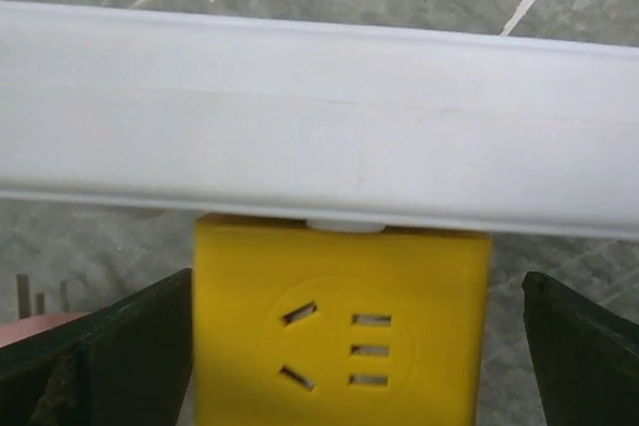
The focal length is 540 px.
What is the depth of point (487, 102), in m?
0.075
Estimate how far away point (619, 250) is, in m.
0.210
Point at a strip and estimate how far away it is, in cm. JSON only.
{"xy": [280, 118], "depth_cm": 7.3}
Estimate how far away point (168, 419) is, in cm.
12.7
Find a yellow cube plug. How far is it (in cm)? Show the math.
Position in the image: (340, 355)
Edge pixels: (193, 354), (478, 374)
Span in the image = sqrt((478 - 193)^2 + (374 - 354)^2) = 286 px
True span: about 5.3 cm
Depth = focal length * true span / span in the image = 540 * 5.3 / 286 = 10.0 cm
